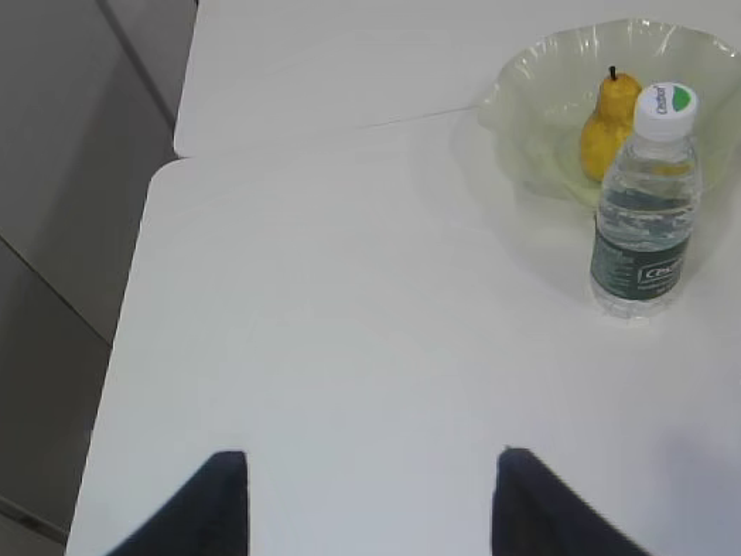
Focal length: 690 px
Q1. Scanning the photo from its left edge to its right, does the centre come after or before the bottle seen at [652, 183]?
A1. before

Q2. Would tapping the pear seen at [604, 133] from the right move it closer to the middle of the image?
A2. yes

